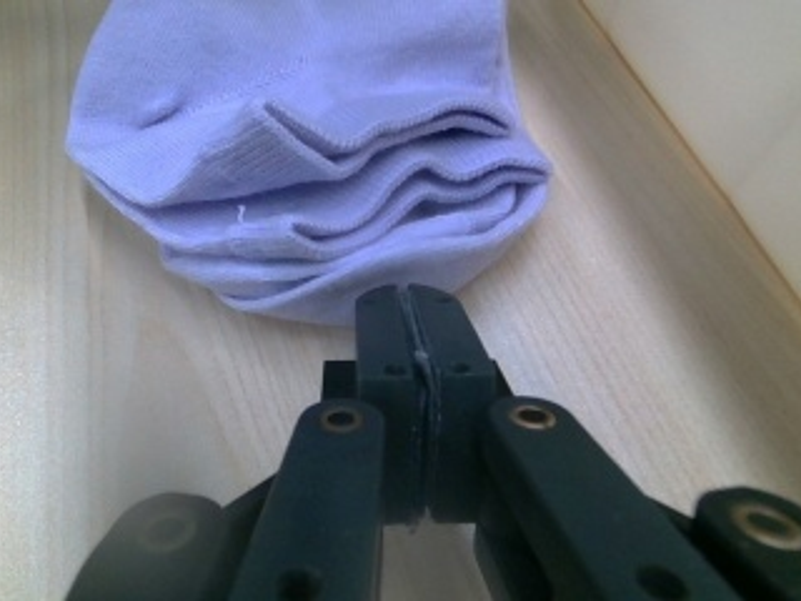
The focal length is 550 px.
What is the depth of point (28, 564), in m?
0.101
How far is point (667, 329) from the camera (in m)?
0.114
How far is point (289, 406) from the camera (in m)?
0.111
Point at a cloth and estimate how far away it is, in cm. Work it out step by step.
Pixel: (294, 131)
Edges: (76, 161), (546, 161)
Apparent size = 546 - 76 = 470 px
Physical size ≈ 9.0 cm
Depth = focal length * physical size / apparent size = 550 * 9.0 / 470 = 10.5 cm
